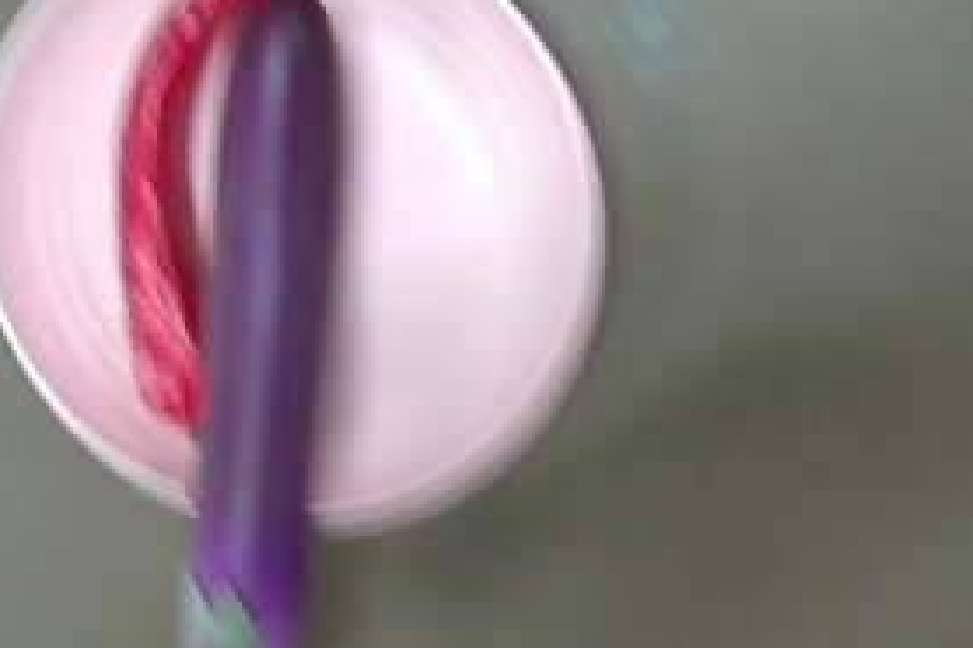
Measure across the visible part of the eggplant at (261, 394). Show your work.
Physical span ≈ 3.5 cm
Edge pixels: (203, 389), (318, 399)
Apparent span = √((318 - 203)² + (399 - 389)²) = 115 px
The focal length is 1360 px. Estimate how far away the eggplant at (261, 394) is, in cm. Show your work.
Distance = focal length · physical span / apparent span = 1360 · 3.5 / 115 = 41.4 cm
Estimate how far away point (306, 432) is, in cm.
43.1
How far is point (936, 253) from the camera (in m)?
0.432
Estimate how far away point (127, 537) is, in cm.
47.8
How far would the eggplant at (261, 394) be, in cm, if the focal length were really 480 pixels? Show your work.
Distance = focal length · physical span / apparent span = 480 · 3.5 / 115 = 14.6 cm
